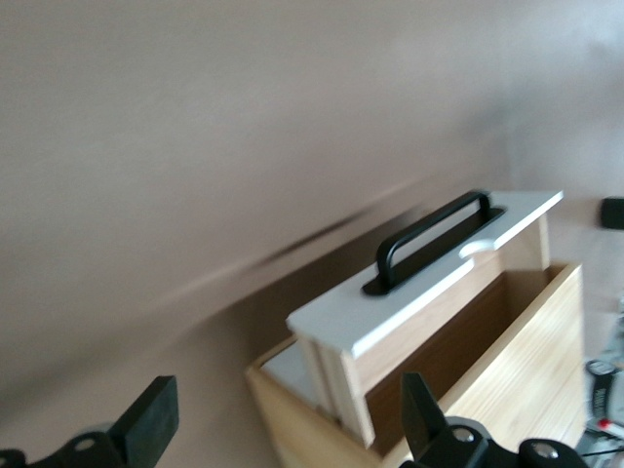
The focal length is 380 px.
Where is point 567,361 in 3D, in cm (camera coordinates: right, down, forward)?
(30.1, 14.6, 44.5)

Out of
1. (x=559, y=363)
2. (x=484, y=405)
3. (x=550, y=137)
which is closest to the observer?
(x=484, y=405)

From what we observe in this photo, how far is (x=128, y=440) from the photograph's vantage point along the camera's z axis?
11.3cm

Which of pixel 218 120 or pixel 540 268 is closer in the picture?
pixel 218 120

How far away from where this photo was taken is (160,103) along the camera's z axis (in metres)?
0.328

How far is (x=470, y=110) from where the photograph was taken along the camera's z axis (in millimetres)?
610

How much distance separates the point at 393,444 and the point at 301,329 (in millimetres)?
114

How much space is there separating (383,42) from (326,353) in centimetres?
39.3

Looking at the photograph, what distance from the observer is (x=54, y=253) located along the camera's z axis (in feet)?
0.965

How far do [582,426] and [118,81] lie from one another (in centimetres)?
67.4

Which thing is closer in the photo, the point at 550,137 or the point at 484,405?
the point at 484,405

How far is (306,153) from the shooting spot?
1.404 feet

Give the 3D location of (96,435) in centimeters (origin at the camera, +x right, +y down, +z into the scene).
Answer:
(-6.3, 5.7, 10.8)

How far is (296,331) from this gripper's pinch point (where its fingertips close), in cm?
14.1

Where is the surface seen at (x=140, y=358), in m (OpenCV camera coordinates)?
(-0.160, 0.110, 0.344)

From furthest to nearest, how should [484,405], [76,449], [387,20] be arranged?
[387,20]
[484,405]
[76,449]

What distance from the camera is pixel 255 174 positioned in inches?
15.44

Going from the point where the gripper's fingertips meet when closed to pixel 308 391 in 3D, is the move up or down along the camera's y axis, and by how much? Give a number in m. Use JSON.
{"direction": "down", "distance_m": 0.088}

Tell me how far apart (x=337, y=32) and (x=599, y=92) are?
86.3 cm

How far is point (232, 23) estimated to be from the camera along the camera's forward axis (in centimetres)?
35.7

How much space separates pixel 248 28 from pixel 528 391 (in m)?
0.463

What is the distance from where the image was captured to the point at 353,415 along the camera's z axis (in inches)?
11.59

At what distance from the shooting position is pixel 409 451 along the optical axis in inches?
11.06

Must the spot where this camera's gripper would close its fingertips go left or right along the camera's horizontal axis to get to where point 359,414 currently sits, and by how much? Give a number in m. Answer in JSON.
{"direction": "right", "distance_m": 0.044}

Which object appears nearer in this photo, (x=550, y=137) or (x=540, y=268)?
(x=540, y=268)

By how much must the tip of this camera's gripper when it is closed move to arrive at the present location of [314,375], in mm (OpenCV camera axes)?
(10, 55, 158)

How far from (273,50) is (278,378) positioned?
1.122 ft
